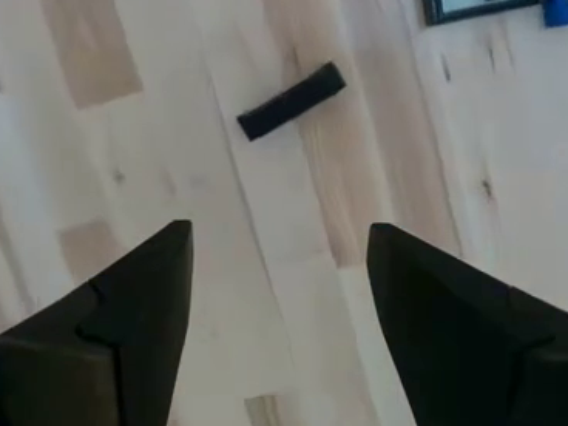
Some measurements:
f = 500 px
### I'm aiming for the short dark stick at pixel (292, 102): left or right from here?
Pretty sure it's right.

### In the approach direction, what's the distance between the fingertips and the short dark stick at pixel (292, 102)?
175mm in the pointing direction.

